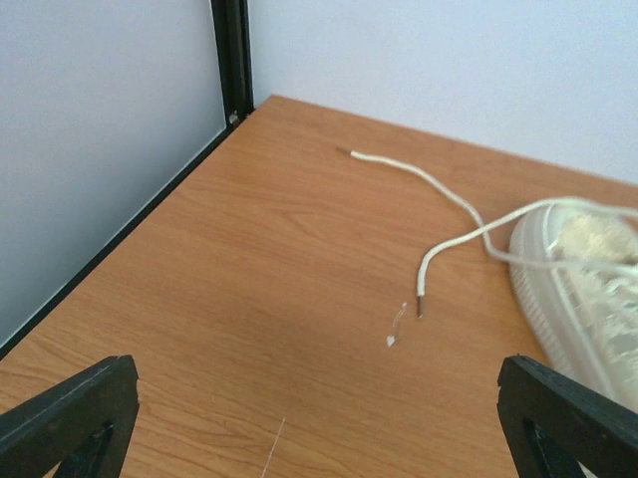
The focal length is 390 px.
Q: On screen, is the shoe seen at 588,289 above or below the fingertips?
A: above
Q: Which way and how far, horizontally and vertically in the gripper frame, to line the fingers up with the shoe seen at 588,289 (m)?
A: right 0.174, down 0.061
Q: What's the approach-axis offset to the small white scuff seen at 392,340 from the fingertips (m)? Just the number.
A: 0.144
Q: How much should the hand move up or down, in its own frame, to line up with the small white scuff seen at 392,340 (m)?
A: down 0.104
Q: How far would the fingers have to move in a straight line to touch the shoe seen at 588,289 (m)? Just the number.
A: 0.233
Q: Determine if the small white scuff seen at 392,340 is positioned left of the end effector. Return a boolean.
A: false
